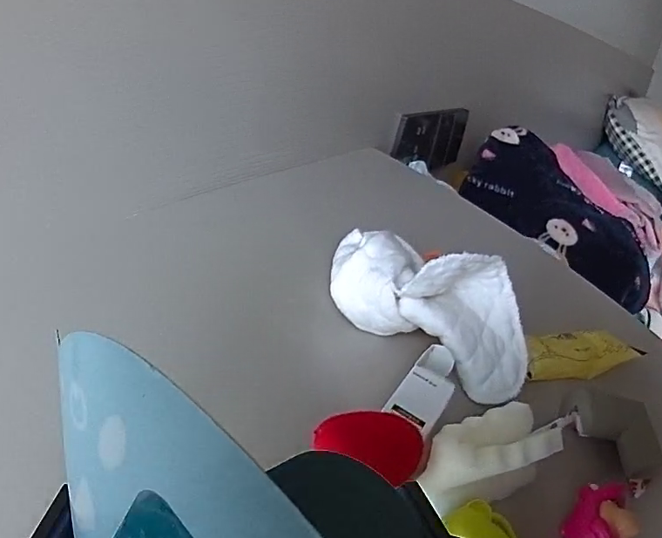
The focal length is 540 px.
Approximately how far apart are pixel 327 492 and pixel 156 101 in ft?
1.107

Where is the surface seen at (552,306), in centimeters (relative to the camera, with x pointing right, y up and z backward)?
(19.0, -2.5, -43.4)

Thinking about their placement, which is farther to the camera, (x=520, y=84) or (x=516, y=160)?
(x=520, y=84)

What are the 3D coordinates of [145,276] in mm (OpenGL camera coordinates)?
(-119, -3, -334)

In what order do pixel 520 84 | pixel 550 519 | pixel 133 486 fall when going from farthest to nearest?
pixel 520 84 → pixel 550 519 → pixel 133 486

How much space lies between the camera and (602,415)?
0.968 ft

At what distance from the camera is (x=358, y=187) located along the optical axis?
0.514m

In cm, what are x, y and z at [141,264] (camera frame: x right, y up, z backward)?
(-12.5, 0.5, -34.4)

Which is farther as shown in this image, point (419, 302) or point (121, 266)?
point (121, 266)

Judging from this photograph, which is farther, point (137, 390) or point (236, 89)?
point (236, 89)

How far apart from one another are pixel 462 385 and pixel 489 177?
474 millimetres

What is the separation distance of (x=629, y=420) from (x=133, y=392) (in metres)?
0.321

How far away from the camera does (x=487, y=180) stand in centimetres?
72.4

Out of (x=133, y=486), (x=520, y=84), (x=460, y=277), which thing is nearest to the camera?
(x=133, y=486)

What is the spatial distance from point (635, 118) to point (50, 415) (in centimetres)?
195.5

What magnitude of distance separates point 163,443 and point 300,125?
45.3 centimetres

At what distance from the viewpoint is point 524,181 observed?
0.699 metres

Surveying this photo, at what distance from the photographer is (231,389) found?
277mm

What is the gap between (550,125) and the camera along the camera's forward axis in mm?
1161

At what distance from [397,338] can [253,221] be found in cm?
15.0

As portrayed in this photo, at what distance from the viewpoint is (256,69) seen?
16.37 inches

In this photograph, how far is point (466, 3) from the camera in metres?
0.601

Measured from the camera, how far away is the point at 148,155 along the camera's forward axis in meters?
0.375
